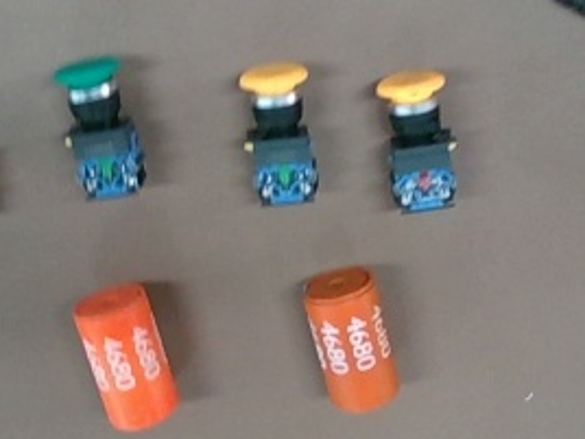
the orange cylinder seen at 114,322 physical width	4.4 centimeters
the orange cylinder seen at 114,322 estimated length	8.8 centimeters
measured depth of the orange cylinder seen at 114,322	50.5 centimeters
